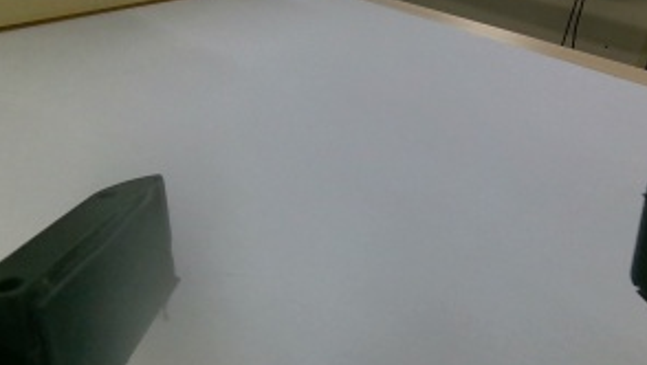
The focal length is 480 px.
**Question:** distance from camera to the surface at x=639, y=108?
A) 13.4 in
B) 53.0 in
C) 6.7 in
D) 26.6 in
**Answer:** A

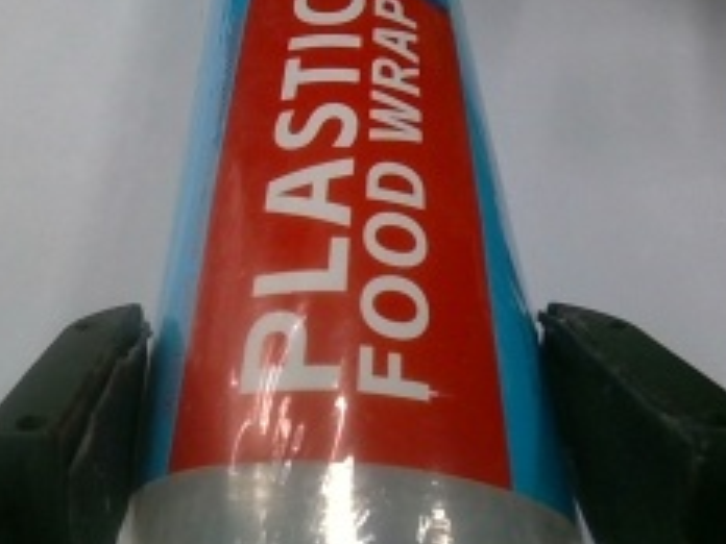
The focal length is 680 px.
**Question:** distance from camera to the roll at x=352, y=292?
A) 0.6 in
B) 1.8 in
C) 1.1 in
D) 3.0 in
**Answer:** D

